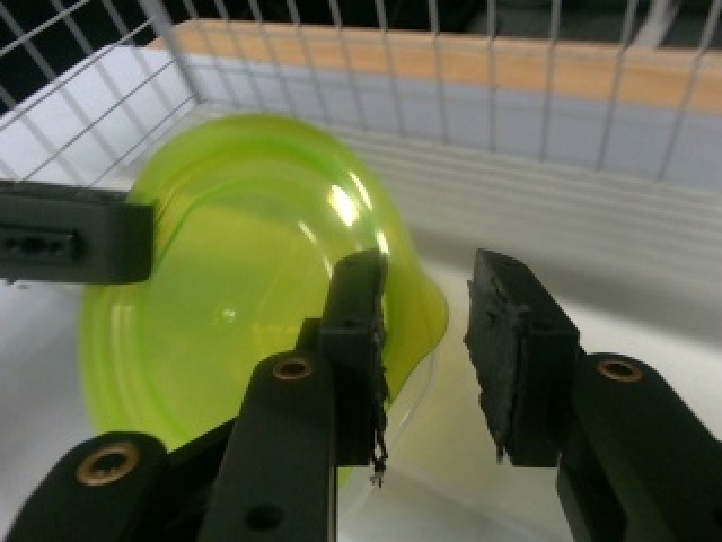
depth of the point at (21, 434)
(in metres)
Approximately 0.218 m.

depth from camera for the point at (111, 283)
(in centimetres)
I'd say 12.4 cm.

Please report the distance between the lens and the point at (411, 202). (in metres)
Maybe 0.234 m.

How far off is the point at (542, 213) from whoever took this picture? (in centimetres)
Roughly 21.2 cm.

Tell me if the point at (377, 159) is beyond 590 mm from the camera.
No

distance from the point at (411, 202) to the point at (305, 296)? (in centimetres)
11.9 cm

